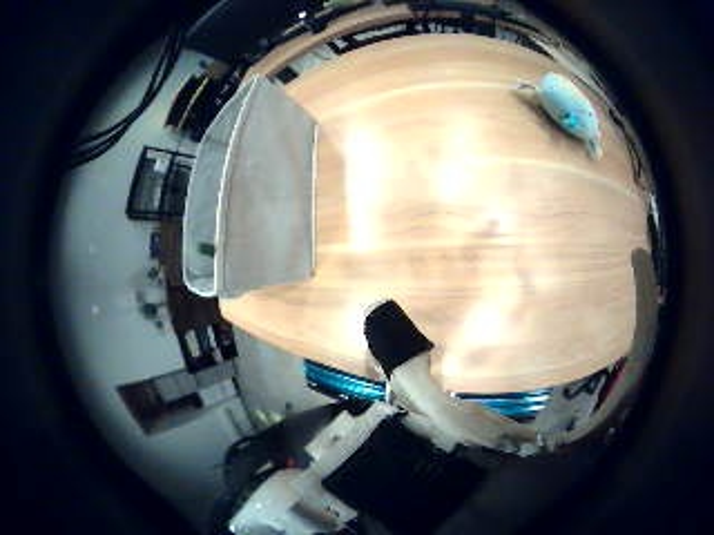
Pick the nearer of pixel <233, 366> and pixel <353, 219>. pixel <353, 219>
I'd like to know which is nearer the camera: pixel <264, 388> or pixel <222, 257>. pixel <222, 257>
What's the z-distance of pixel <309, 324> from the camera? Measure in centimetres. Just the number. 28.2
